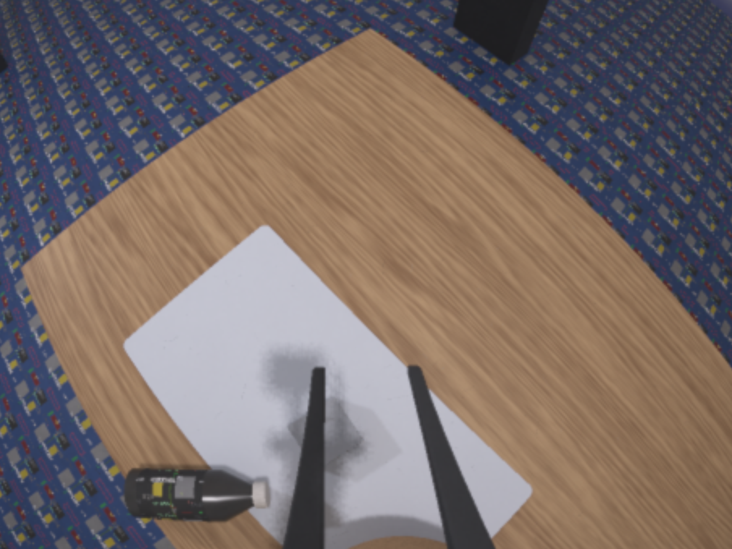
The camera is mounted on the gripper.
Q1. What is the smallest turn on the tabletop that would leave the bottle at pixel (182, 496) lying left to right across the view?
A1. about 8°

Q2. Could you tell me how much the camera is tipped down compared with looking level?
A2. about 71°

